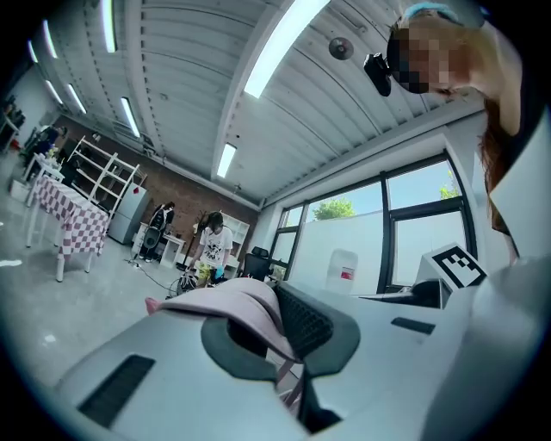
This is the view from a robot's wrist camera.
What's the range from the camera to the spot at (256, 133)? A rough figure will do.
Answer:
Depth: 226cm.
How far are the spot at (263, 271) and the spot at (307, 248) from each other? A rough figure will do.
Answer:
The distance is about 109cm.
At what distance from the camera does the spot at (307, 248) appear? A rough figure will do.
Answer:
That's 271cm.
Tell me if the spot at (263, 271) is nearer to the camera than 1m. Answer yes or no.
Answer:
no
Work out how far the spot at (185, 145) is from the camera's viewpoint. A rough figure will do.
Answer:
Around 297cm.
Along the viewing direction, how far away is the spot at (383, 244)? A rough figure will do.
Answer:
About 137cm.
